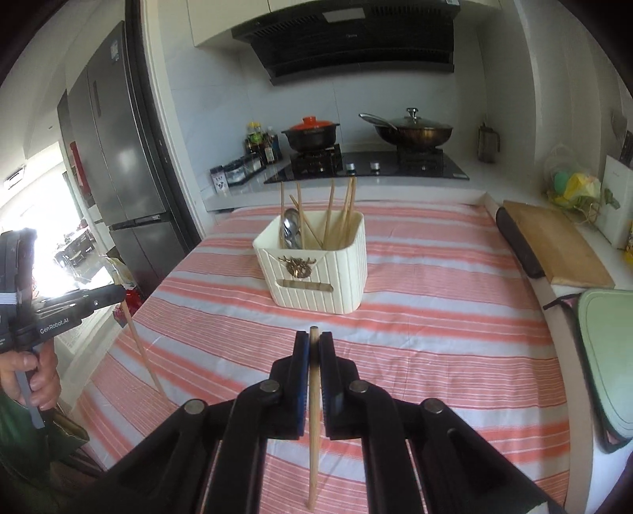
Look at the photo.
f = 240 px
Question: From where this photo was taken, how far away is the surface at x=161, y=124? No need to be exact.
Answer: 64 centimeters

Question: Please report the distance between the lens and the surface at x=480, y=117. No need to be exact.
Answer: 80 centimeters

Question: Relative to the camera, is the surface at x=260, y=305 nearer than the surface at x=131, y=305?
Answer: yes

